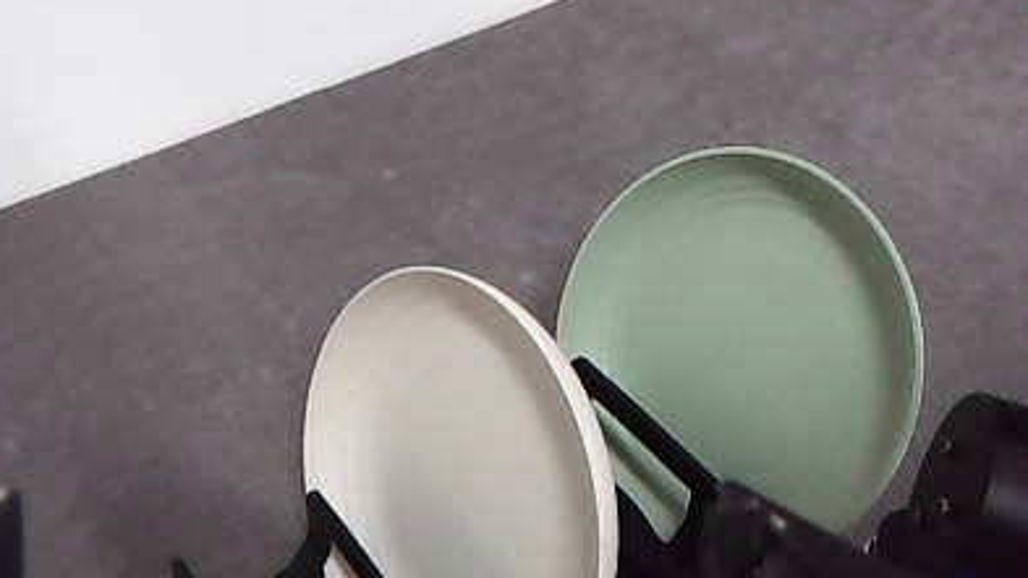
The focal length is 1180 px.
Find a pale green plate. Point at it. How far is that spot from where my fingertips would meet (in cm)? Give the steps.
Where the fingertips would meet: at (366, 526), depth ≈ 13.3 cm
Pale green plate: at (741, 291), depth ≈ 58.9 cm
Ahead = object depth − fingertip depth = 58.9 − 13.3 = 45.6 cm
Right of the fingertips ≈ 18.5 cm
Down from the fingertips ≈ -2.4 cm
Total distance = √(ahead² + right² + down²) = √(45.6² + 18.5² + (-2.4)²) = 49.3 cm
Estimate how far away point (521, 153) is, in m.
0.870
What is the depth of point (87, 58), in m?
0.840
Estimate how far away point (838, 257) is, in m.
0.549
